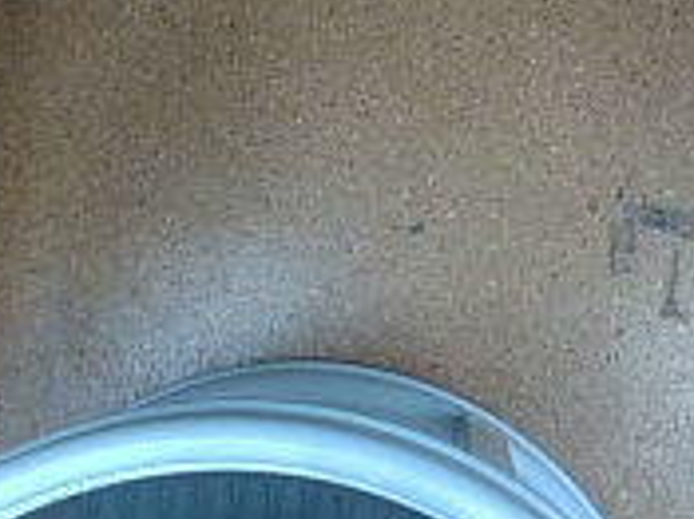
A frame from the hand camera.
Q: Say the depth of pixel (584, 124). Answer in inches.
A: ~20.3 in
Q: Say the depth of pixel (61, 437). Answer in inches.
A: ~13.7 in
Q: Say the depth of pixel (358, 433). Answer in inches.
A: ~13.3 in
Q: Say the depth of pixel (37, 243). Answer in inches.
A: ~21.2 in
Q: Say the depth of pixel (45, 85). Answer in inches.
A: ~21.3 in
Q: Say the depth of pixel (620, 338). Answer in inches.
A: ~20.2 in
